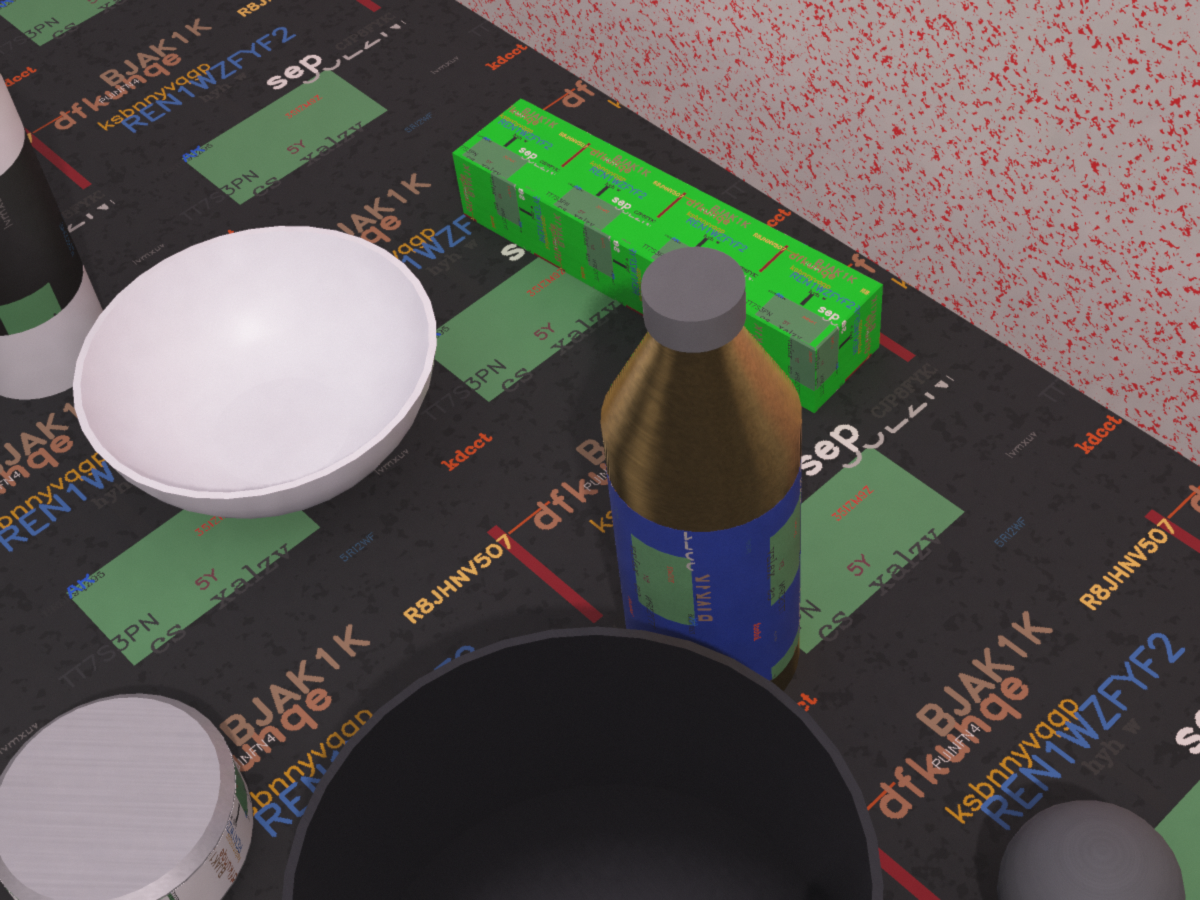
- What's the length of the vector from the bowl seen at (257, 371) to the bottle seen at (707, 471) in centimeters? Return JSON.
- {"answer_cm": 29}
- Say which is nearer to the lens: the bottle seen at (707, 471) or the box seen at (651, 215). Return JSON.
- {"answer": "bottle"}
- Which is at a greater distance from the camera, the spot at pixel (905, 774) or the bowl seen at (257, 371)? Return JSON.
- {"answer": "bowl seen at (257, 371)"}
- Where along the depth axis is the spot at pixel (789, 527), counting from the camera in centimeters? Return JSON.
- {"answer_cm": 57}
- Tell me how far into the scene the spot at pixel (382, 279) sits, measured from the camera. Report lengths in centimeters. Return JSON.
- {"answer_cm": 74}
